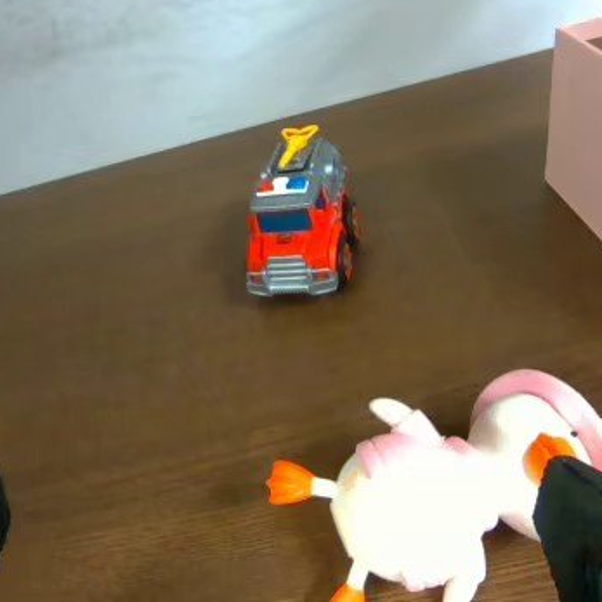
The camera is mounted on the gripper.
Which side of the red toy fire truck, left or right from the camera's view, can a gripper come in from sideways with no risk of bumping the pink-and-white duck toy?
left
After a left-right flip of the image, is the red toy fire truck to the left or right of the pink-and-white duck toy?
right
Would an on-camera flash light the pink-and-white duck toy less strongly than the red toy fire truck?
no
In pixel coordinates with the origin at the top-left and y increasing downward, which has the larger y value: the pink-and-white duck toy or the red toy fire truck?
the pink-and-white duck toy
